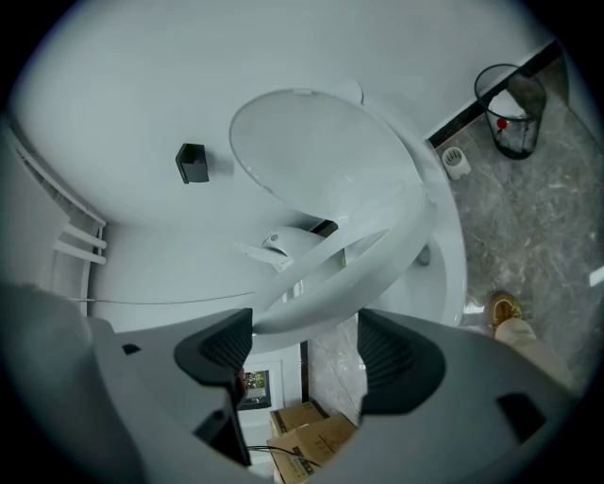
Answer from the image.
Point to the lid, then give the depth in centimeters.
column 321, row 160, 29.1 cm

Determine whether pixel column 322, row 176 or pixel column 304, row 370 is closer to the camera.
Pixel column 322, row 176.

